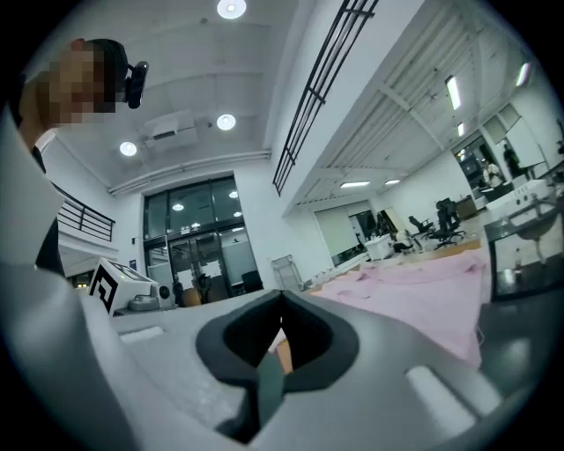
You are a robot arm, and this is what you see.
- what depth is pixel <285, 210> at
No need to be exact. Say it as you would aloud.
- thirteen feet
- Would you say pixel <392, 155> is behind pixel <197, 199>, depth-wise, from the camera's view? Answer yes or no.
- no
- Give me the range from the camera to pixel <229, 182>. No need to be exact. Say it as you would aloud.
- fifteen feet
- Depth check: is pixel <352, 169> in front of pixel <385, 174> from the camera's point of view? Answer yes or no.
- yes
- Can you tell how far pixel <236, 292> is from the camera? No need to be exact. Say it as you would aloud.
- twelve feet
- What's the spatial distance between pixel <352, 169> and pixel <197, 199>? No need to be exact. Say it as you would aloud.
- sixteen feet
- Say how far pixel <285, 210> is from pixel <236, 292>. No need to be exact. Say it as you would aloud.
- nine feet
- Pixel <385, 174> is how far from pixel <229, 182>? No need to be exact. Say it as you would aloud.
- nineteen feet
